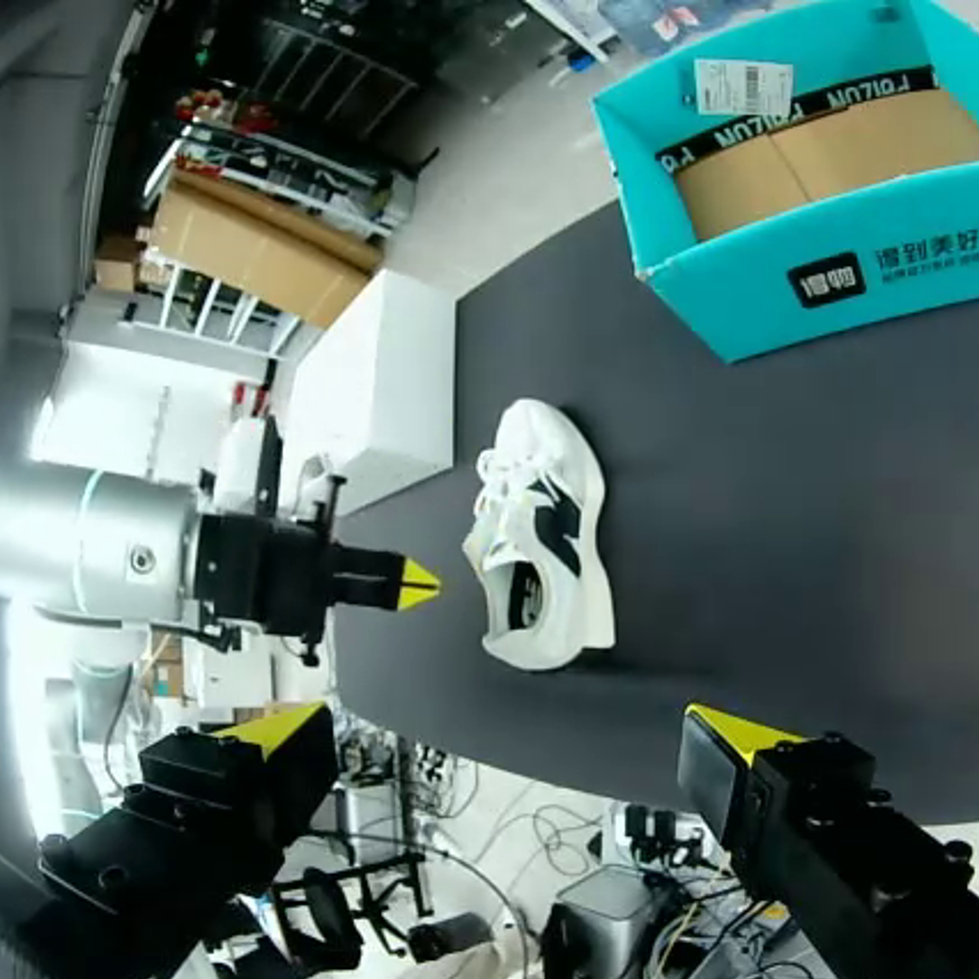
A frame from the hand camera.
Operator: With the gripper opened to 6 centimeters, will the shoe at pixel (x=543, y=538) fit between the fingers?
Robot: no
